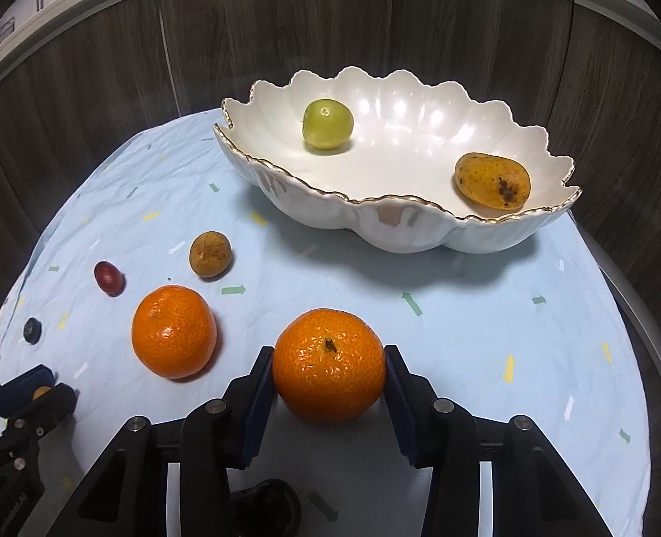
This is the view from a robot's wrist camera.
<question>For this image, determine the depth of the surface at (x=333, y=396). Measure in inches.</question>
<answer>3.6 inches</answer>
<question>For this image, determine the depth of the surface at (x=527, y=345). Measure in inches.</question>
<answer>5.0 inches</answer>
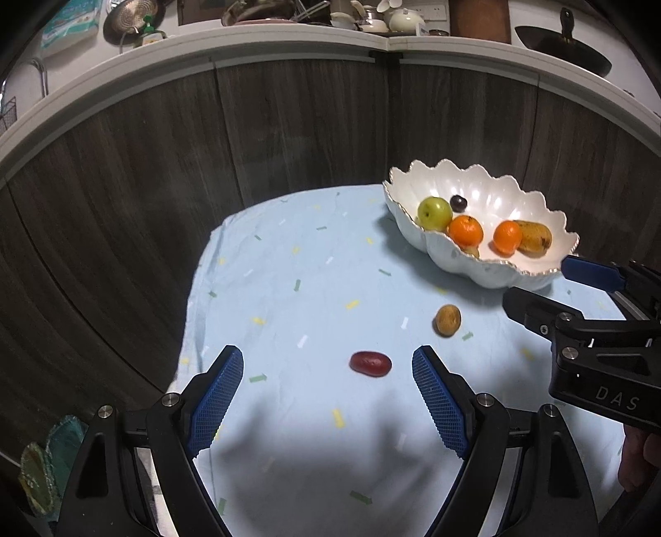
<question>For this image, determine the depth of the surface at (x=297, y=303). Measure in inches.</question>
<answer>10.0 inches</answer>
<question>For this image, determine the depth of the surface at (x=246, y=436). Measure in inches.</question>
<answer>6.2 inches</answer>
